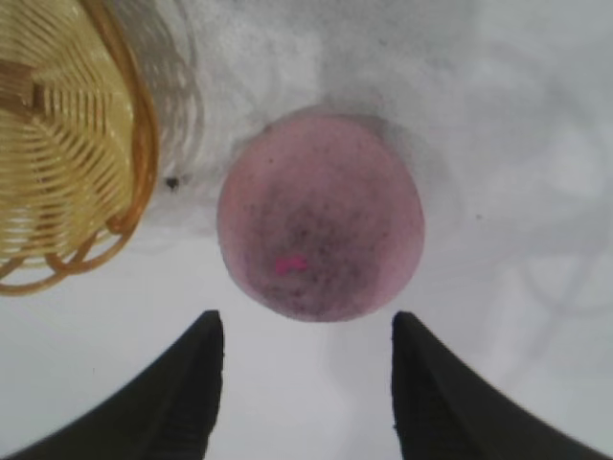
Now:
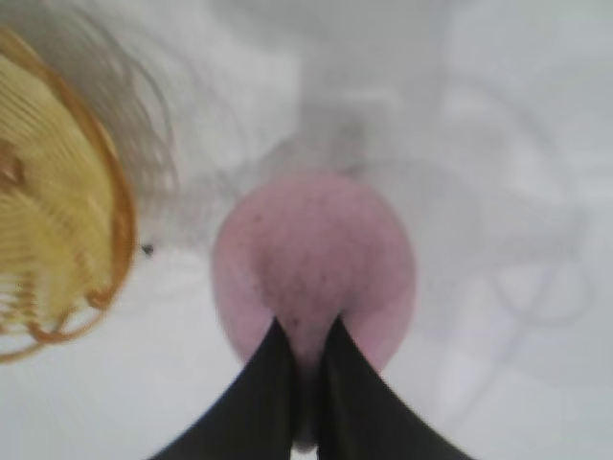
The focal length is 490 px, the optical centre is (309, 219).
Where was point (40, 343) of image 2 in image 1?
[58, 274]
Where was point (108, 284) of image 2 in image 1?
[130, 212]
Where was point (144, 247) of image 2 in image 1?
[168, 181]
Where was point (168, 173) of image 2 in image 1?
[192, 102]
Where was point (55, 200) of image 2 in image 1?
[74, 128]
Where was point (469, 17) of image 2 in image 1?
out of view
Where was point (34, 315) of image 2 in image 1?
[55, 248]
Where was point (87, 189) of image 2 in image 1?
[108, 114]
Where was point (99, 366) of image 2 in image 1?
[121, 310]
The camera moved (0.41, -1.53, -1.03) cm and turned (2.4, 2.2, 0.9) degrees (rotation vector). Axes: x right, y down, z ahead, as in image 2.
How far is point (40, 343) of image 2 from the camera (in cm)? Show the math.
In image 1: (58, 274)
Lens distortion: small
Corrected for the turn = (58, 274) rotated by (-2.4, -2.2, -0.9) degrees = (33, 300)
Shift in y = 300 − 343 = -43 px
Pixels from centre = 300 − 219 = 81 px
Depth = (focal length × move down − pixels from centre × move ahead) / shift = (490 × (-1.53) − 81 × (-1.03)) / (-43) = (-749.7 − (-83.43)) / (-43) = -666.27 / (-43) = 15.5 cm
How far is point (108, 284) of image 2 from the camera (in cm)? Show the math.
In image 1: (130, 212)
Lens distortion: small
Corrected for the turn = (130, 212) rotated by (-2.4, -2.2, -0.9) degrees = (108, 236)
Shift in y = 236 − 284 = -48 px
Pixels from centre = 236 − 219 = 17 px
Depth = (focal length × move down − pixels from centre × move ahead) / shift = (490 × (-1.53) − 17 × (-1.03)) / (-48) = (-749.7 − (-17.51)) / (-48) = -732.19 / (-48) = 15.3 cm
